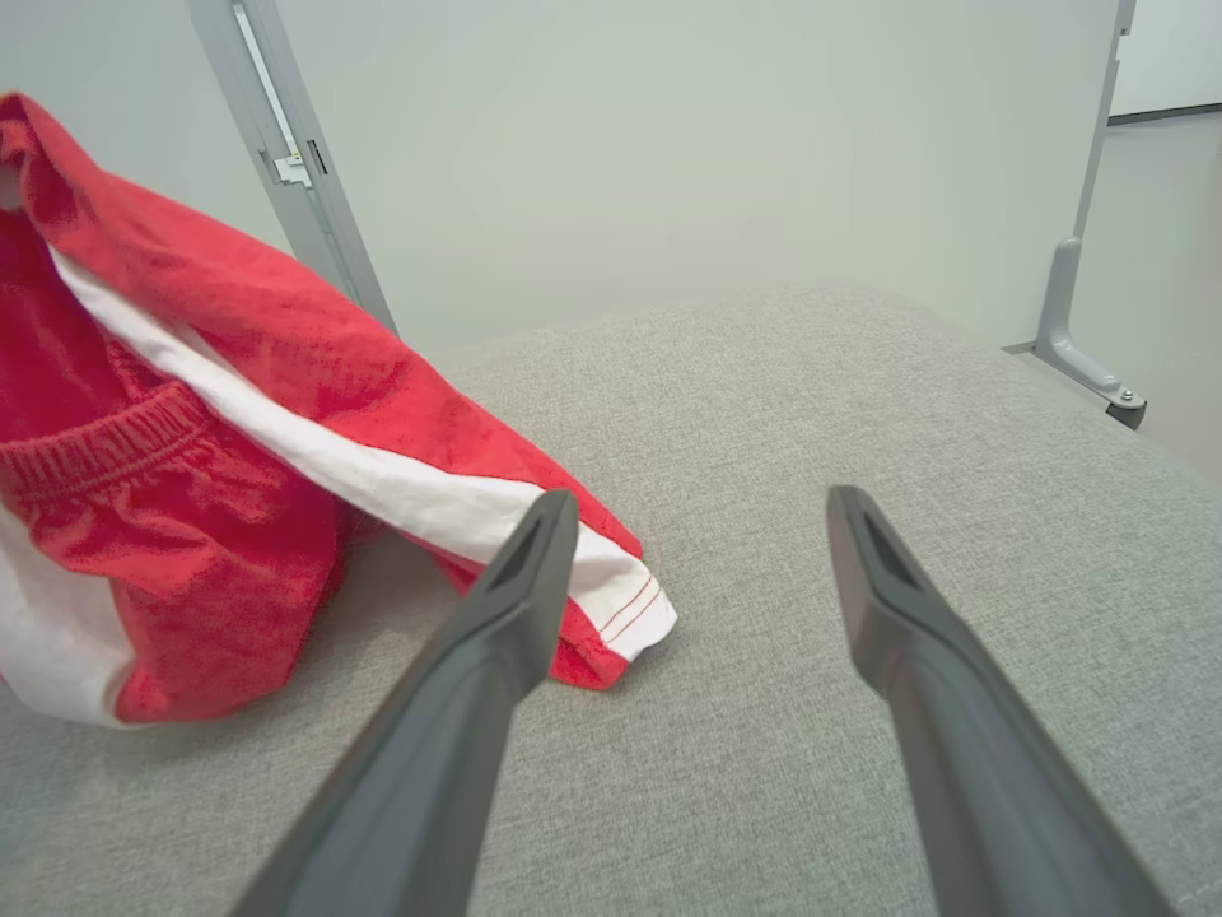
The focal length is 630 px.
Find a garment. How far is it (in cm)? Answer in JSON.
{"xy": [120, 422], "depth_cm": 17.7}
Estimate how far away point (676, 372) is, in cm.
40.1
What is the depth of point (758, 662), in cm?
22.4
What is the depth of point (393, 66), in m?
0.649
